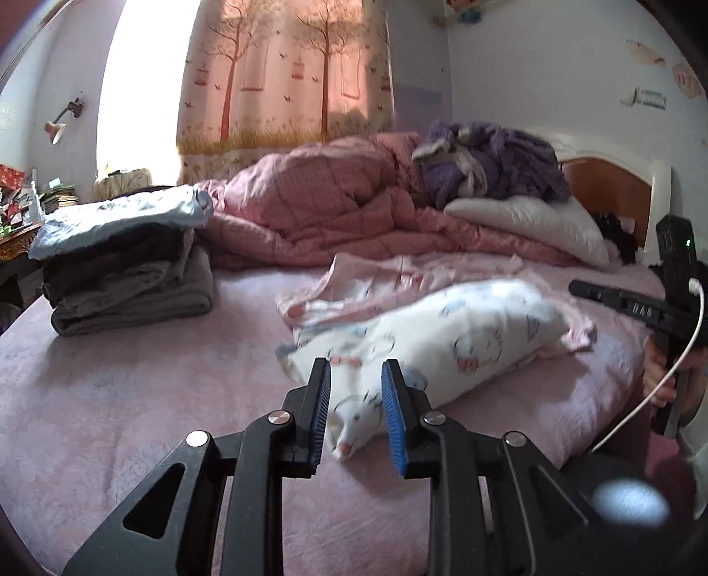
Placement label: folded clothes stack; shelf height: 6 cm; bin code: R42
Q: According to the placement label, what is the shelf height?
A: 6 cm
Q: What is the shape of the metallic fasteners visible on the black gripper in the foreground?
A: Round
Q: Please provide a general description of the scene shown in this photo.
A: The photo shows a bedroom in which a bed is covered with a pale pink sheet and holds a stack of folded fabric, a heap of bedding and a white printed cloth item. Two dark gripper jaws extend into the foreground, and a hand at the right holds a black device with a white cable attached. A bright window and a curtain printed with trees are visible in the background.
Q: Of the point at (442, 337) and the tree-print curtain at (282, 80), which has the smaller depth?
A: point at (442, 337)
